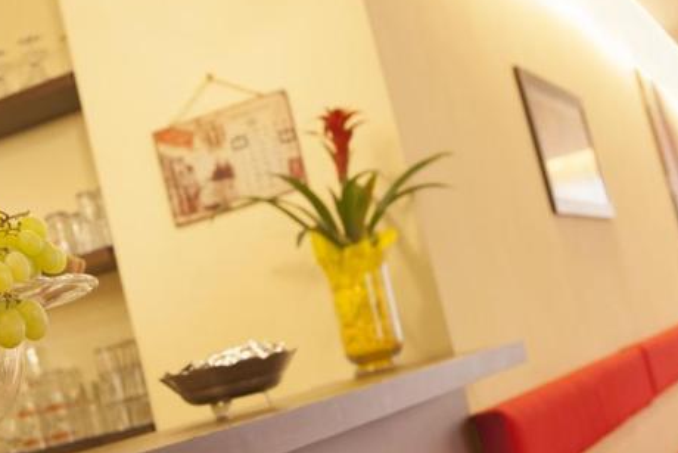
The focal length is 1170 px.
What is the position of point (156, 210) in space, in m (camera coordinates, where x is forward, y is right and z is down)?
(3.37, -0.53, -0.05)

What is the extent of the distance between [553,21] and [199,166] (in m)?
3.11

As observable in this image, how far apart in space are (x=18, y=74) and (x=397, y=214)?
1.39 metres

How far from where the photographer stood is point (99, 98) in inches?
136

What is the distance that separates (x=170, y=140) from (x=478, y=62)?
1327 mm

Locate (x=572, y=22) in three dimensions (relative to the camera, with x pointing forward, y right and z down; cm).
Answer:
(647, 125, -110)

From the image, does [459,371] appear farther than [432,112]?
No

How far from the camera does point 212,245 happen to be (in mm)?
3303

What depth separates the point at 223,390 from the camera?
1991 millimetres

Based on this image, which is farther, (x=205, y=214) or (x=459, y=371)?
(x=205, y=214)

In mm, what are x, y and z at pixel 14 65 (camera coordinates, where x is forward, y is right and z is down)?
(3686, -1049, -520)

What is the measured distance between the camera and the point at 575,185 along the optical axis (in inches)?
199

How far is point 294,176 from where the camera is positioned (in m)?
3.19

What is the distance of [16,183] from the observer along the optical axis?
12.4 ft

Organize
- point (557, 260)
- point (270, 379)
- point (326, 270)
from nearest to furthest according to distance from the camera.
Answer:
point (270, 379)
point (326, 270)
point (557, 260)

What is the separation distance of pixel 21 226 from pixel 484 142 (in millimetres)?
2744

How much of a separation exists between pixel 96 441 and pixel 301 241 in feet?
3.02

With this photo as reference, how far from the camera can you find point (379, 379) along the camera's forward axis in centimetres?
222

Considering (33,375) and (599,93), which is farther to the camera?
(599,93)

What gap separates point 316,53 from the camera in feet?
10.5

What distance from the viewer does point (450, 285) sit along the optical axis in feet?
10.3

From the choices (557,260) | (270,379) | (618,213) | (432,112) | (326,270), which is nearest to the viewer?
(270,379)

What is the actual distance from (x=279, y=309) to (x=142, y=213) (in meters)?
0.52
